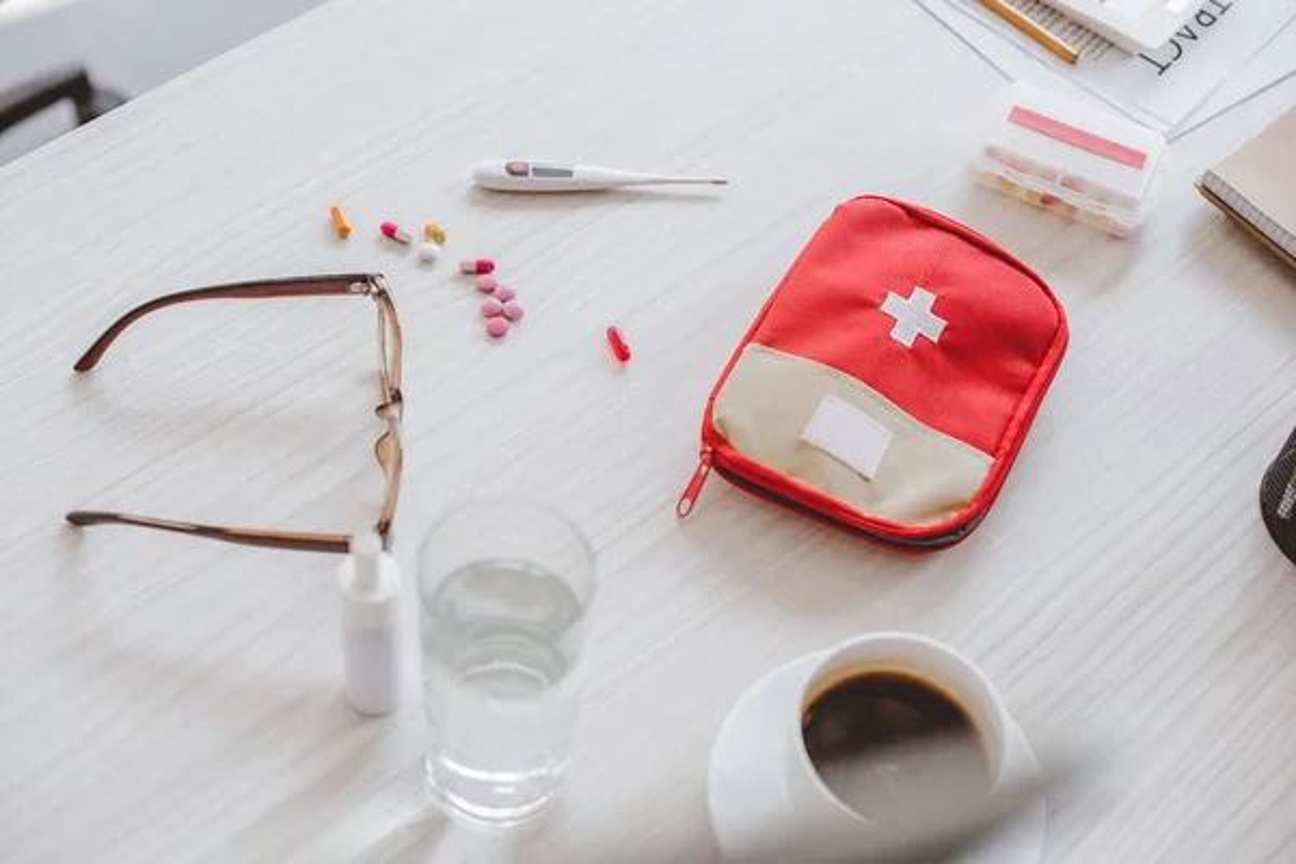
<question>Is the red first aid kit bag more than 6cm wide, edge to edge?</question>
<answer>Yes.</answer>
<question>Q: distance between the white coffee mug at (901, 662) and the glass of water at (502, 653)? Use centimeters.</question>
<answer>16.2cm.</answer>
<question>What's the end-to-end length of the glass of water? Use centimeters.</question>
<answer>13.0cm.</answer>
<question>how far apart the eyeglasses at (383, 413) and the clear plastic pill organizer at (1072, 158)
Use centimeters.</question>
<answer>36.0cm.</answer>
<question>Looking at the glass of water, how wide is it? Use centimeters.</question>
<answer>6.1cm.</answer>
